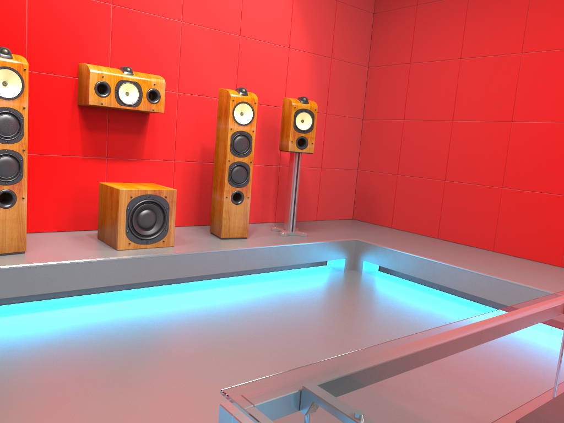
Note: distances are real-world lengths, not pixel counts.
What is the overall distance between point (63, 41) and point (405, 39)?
287cm

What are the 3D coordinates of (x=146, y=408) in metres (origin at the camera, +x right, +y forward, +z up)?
(-0.47, 1.68, -0.68)

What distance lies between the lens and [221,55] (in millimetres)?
3740

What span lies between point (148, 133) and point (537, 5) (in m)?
2.93

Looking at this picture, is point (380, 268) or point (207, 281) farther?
point (380, 268)

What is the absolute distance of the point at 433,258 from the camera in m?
3.36

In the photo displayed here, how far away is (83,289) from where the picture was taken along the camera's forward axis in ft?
9.09

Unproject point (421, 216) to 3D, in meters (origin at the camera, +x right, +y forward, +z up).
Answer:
(1.23, 4.31, -0.05)

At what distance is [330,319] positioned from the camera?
8.90 feet

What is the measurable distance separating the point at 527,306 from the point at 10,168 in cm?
246

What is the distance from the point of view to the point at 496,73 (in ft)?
12.3

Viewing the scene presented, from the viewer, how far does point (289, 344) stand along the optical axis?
233 cm

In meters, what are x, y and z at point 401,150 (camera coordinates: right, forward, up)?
(1.09, 4.46, 0.56)

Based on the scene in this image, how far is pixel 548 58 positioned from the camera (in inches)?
136

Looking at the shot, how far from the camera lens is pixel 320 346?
2.34 meters

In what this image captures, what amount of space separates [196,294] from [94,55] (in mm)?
1684

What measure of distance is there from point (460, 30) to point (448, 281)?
83.2 inches

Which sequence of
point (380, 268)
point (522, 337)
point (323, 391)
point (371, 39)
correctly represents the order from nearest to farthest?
point (323, 391)
point (522, 337)
point (380, 268)
point (371, 39)

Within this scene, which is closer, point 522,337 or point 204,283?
point 522,337

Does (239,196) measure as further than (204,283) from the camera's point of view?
Yes

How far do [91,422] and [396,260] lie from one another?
2.46 m

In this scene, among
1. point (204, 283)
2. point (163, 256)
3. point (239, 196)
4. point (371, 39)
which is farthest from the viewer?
point (371, 39)

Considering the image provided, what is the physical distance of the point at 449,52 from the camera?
160 inches
